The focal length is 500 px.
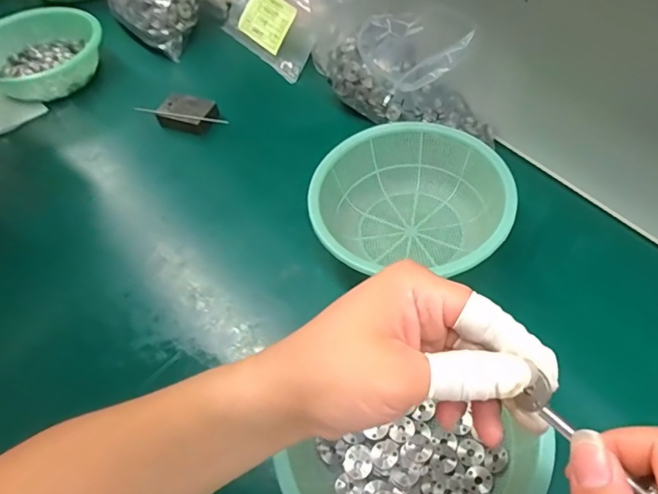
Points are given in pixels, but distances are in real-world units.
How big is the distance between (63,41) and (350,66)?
1.471 feet

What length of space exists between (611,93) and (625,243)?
15.7cm

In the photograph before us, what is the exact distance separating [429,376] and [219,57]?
2.270 ft

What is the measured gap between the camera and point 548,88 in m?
0.527

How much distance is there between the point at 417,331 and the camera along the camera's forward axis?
0.751ft

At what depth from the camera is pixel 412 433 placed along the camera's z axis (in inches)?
15.11

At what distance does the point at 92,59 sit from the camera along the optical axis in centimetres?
71.9

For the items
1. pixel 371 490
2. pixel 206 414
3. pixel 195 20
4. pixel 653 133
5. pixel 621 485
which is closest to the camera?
pixel 621 485

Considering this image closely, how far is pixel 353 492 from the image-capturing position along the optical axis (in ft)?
1.188

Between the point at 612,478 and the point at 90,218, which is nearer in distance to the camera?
the point at 612,478

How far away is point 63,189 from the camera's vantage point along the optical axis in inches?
24.22

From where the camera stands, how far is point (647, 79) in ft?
1.561

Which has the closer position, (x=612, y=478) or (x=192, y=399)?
(x=612, y=478)

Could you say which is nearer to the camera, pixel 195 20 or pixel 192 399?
pixel 192 399

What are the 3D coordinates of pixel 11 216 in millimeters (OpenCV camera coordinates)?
(-342, -32, 599)

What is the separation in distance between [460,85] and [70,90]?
51.1cm

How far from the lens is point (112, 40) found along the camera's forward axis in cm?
81.8

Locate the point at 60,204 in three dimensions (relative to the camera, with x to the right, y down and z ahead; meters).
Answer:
(-0.299, -0.046, 0.612)

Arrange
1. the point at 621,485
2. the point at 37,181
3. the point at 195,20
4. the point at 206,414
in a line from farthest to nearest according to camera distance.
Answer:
the point at 195,20
the point at 37,181
the point at 206,414
the point at 621,485

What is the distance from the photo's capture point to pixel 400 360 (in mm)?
215

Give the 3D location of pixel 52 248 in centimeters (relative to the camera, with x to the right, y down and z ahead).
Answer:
(-31.4, 0.3, 62.5)

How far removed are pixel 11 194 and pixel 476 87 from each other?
1.771 feet

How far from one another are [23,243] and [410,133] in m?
0.441
